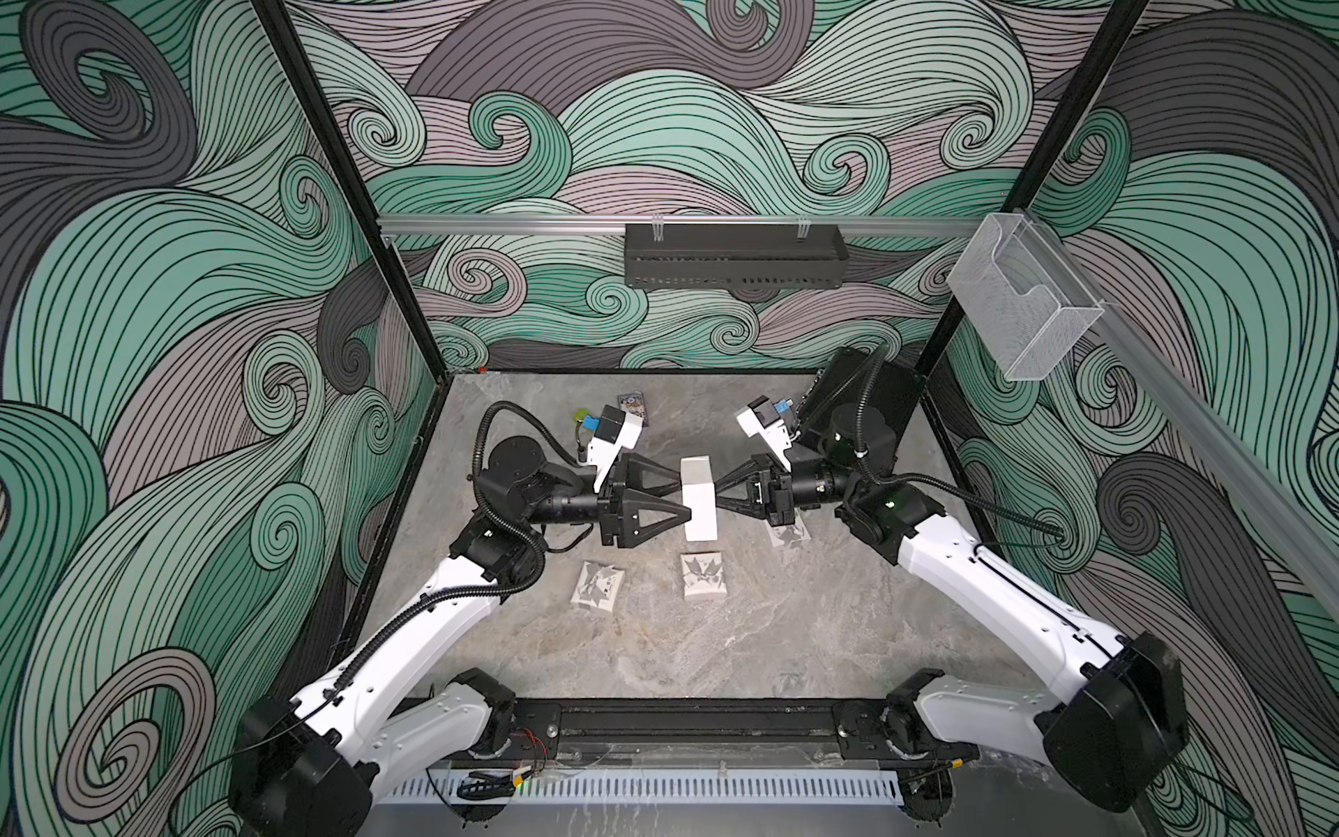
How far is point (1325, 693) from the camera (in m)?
0.52
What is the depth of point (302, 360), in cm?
80.4
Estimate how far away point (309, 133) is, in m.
0.82
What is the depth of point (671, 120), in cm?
84.6
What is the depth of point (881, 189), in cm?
93.6
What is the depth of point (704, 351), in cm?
123.3
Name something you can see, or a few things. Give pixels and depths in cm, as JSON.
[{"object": "black base rail", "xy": [564, 732], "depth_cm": 75.9}]
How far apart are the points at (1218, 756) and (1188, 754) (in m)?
0.04
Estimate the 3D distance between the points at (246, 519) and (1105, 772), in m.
0.98
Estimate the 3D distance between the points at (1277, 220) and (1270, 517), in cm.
32.5
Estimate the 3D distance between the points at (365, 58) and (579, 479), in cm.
73.9
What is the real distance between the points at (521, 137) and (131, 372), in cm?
63.3
